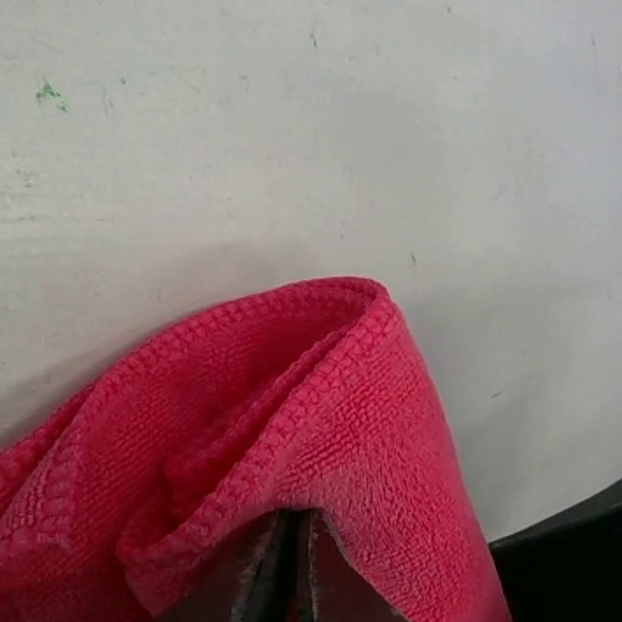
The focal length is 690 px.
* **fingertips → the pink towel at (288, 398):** 3.0 cm.
